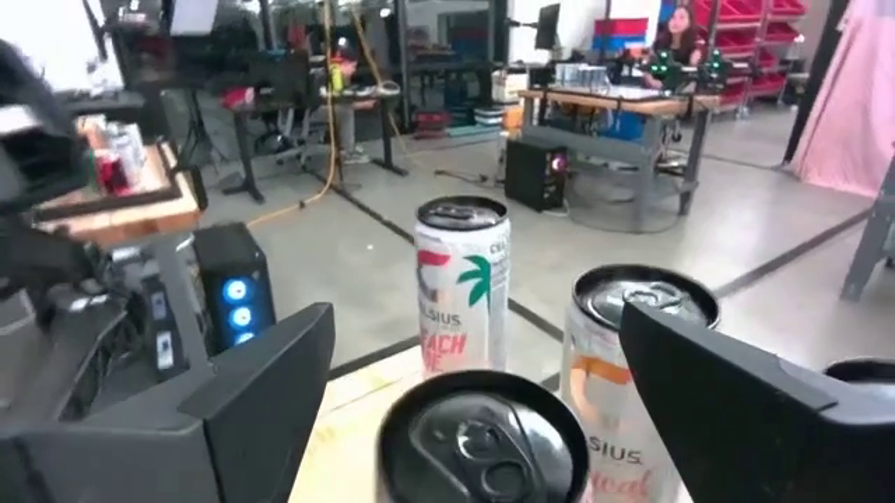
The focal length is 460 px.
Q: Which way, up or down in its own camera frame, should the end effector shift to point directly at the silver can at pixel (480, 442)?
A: down
